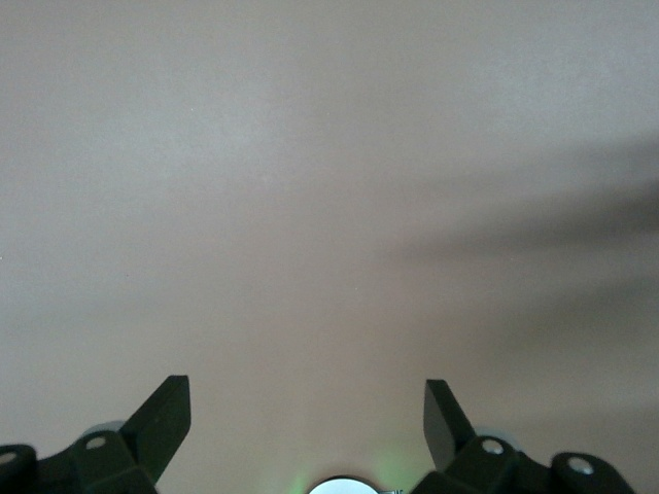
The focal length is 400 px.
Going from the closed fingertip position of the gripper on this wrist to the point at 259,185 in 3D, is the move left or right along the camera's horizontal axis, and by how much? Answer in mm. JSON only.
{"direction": "left", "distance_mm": 93}

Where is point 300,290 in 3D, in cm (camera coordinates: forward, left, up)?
(60.3, 4.9, -5.9)

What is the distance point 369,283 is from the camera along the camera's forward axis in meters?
0.597

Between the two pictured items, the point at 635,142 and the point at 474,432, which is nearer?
the point at 474,432

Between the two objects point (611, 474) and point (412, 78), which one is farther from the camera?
point (412, 78)

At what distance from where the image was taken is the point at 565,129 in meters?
0.537

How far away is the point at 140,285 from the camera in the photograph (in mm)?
608

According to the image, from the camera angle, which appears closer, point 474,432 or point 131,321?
point 474,432

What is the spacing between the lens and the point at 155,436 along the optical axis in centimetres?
12.4

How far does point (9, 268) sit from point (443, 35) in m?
0.715

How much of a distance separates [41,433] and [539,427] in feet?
2.734

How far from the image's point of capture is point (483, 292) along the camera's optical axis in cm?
59.4

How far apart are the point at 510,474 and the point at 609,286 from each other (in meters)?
0.611

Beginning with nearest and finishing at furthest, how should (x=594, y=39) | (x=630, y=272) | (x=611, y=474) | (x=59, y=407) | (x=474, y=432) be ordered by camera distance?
(x=611, y=474), (x=474, y=432), (x=594, y=39), (x=630, y=272), (x=59, y=407)

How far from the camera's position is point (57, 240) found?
1.952 feet

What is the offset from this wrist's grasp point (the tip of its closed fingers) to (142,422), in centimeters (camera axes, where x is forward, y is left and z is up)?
(-4.7, 4.6, 1.2)

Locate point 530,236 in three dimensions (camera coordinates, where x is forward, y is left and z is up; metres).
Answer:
(0.573, -0.286, 0.022)

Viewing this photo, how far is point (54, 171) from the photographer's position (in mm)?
571

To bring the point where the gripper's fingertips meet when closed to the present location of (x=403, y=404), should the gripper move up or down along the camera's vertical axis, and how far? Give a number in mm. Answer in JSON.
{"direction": "down", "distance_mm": 186}

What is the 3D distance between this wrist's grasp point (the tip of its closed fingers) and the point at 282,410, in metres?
0.531

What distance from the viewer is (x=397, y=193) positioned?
1.854ft

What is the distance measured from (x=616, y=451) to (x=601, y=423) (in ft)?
0.194

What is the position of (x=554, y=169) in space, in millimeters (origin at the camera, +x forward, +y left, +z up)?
(550, -308, 114)

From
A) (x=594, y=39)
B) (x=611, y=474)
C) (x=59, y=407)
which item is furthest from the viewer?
(x=59, y=407)

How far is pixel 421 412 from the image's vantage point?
25.34 inches

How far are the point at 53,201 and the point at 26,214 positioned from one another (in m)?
0.048

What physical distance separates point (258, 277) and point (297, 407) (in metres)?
0.227
